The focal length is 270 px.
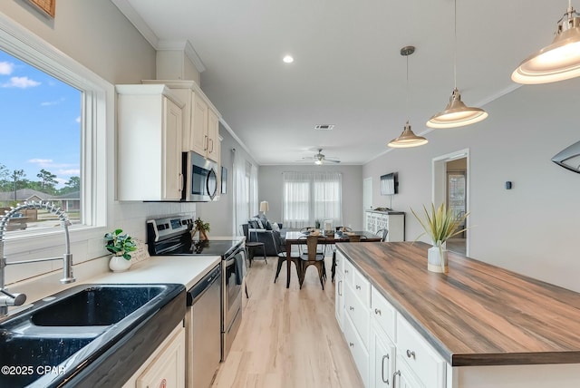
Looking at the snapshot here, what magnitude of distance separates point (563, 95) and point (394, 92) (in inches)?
61.2

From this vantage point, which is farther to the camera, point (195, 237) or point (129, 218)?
point (195, 237)

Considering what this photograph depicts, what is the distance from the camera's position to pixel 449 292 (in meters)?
1.38

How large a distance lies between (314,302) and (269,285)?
3.13 ft

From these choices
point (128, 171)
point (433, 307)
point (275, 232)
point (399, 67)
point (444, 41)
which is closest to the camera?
point (433, 307)

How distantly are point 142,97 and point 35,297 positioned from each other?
1246 millimetres

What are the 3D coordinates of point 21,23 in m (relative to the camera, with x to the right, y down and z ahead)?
(-1.14, -0.73, 1.17)

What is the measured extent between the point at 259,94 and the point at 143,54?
1467 millimetres

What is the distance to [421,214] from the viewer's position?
5.54 m

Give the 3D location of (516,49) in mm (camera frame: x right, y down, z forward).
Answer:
(1961, -1254, 2381)

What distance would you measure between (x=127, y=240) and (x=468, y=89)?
151 inches

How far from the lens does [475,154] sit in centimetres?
383

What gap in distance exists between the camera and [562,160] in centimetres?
263

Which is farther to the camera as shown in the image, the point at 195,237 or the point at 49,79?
the point at 195,237

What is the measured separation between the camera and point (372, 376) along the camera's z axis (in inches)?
64.7

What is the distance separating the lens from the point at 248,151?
727 centimetres

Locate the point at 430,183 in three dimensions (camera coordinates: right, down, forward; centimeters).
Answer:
(263, -19, 512)

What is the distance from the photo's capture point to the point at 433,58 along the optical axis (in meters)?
2.54

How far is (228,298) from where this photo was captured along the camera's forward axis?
2.32 meters

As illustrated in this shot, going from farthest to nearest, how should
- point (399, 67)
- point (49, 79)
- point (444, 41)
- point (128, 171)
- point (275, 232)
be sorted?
point (275, 232), point (399, 67), point (444, 41), point (128, 171), point (49, 79)

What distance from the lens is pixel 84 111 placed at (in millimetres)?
1674

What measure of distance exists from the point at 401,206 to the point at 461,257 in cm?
456

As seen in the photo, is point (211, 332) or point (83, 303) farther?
point (211, 332)
